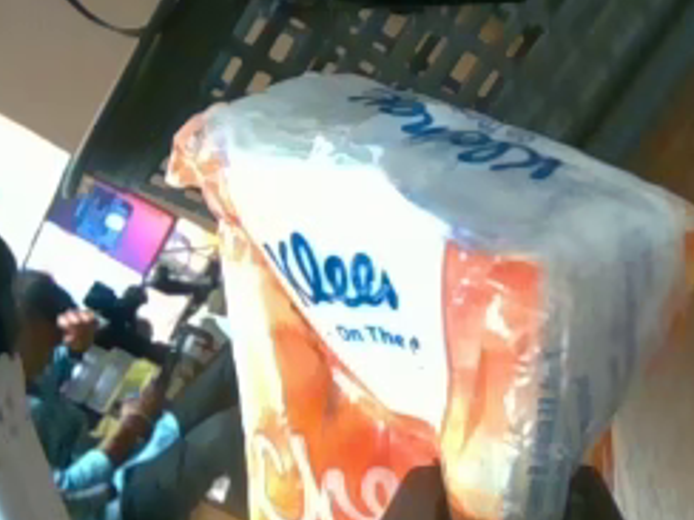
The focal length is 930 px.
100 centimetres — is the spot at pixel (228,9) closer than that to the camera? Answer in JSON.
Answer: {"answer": true}
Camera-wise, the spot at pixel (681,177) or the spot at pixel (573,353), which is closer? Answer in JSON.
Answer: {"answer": "spot at pixel (573,353)"}
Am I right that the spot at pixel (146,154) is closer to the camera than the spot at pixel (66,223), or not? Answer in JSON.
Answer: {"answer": true}
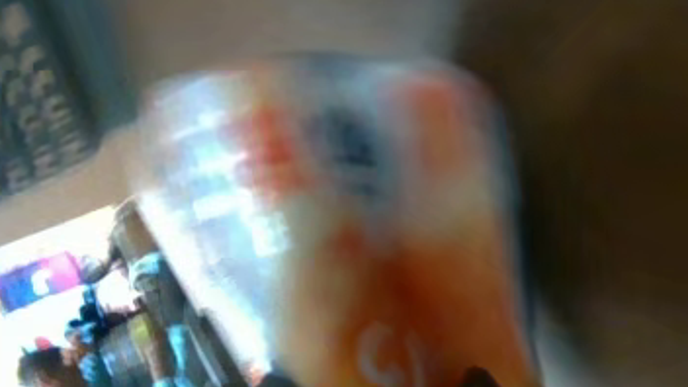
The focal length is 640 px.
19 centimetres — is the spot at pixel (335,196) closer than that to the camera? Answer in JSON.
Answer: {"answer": true}
